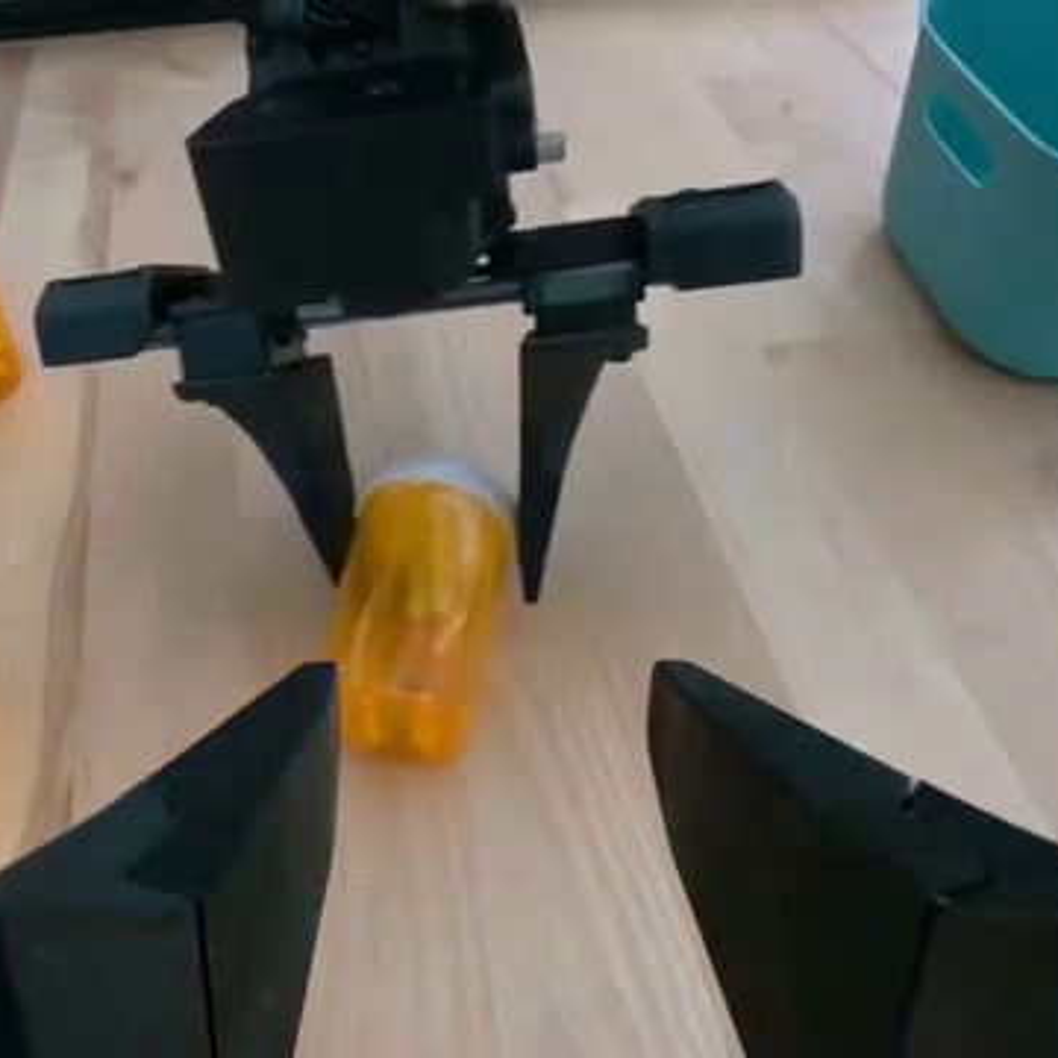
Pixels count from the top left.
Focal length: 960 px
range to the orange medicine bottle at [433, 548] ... 0.235 meters
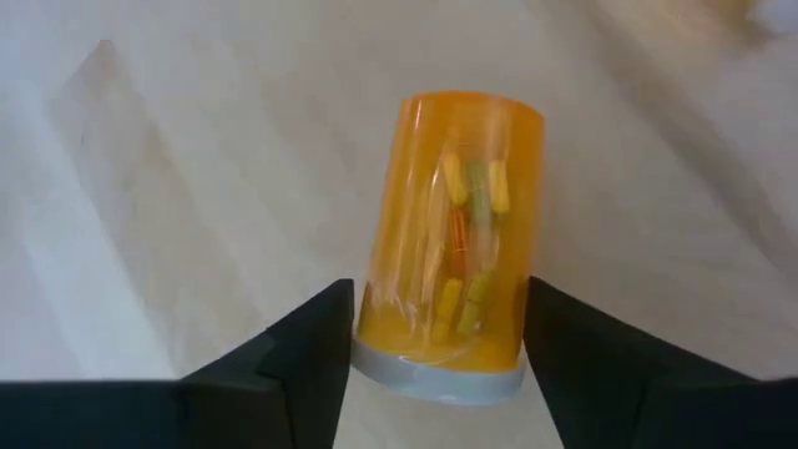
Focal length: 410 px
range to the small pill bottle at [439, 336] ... 0.085 meters
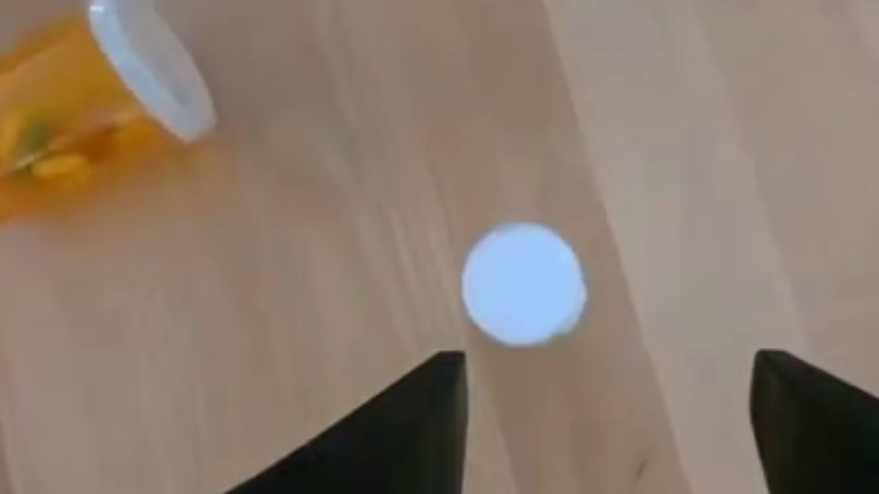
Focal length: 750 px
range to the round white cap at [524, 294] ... 0.160 meters
